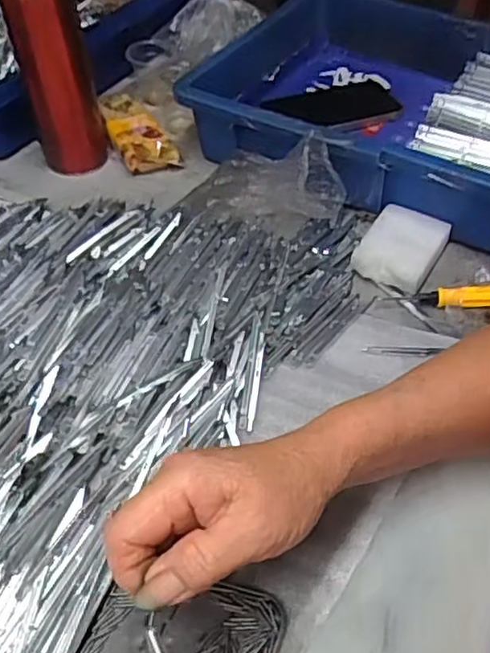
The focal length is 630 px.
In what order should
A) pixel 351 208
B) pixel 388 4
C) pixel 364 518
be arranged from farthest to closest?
pixel 388 4, pixel 351 208, pixel 364 518

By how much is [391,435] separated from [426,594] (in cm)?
10.4

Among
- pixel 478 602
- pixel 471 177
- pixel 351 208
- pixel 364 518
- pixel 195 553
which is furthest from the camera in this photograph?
pixel 351 208

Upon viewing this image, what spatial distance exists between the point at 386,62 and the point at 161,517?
2.088 ft

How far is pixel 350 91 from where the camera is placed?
700mm

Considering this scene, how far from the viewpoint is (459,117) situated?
0.572 meters

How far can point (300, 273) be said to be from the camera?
50.2 centimetres

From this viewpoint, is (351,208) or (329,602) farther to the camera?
(351,208)

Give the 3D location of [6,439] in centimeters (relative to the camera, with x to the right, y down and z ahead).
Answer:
(-14.2, 7.0, 39.6)

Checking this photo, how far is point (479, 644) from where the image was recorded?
1.029 ft

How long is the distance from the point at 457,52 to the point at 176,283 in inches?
16.61

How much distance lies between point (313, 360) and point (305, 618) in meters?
0.189

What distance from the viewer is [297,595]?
34.1 centimetres

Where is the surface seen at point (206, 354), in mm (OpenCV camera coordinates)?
(-26, 21, 452)

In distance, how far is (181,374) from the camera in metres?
0.431

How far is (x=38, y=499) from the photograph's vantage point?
37.8 cm

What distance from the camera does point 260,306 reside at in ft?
1.555

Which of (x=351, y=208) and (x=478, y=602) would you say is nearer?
(x=478, y=602)

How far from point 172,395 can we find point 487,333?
205mm

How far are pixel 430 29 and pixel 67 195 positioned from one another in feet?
1.358

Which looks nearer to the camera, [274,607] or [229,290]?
[274,607]

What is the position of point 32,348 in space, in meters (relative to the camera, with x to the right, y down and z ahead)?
(-0.136, 0.016, 0.432)

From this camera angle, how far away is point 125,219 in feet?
1.793
